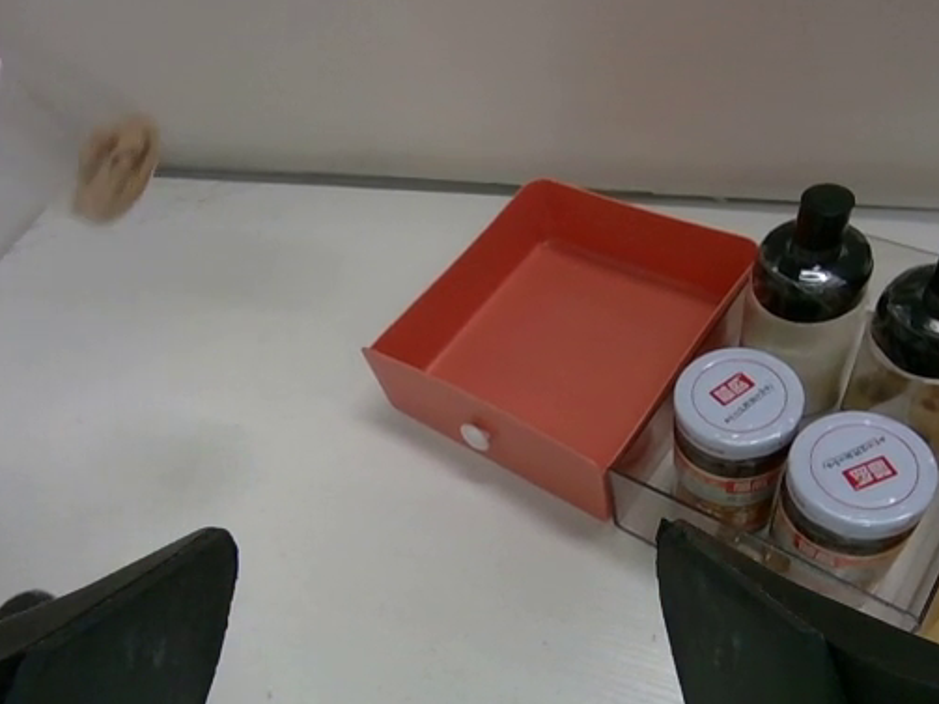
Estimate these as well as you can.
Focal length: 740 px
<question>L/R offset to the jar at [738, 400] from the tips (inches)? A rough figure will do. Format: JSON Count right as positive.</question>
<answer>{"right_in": 5}</answer>
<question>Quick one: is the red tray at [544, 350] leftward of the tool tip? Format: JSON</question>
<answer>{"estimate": false}</answer>
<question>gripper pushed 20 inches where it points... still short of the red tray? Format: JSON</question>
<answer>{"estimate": false}</answer>
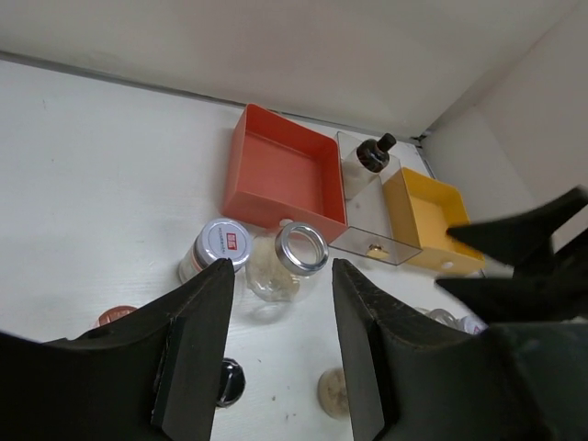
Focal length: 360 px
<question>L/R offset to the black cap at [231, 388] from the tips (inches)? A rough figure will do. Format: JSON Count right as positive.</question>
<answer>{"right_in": -2}</answer>
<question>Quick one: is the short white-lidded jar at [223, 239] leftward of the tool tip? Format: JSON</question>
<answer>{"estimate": true}</answer>
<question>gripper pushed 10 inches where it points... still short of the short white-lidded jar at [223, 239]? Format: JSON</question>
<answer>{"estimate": false}</answer>
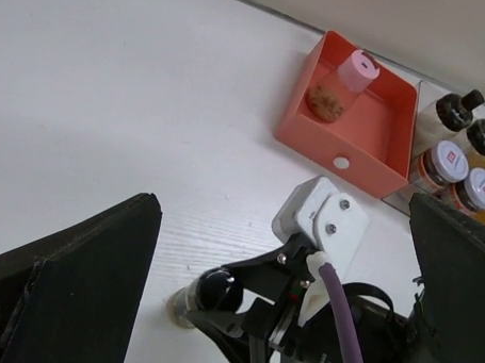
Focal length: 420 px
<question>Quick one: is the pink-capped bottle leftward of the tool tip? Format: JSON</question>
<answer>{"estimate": false}</answer>
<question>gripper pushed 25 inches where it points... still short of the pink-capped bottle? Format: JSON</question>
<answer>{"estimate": false}</answer>
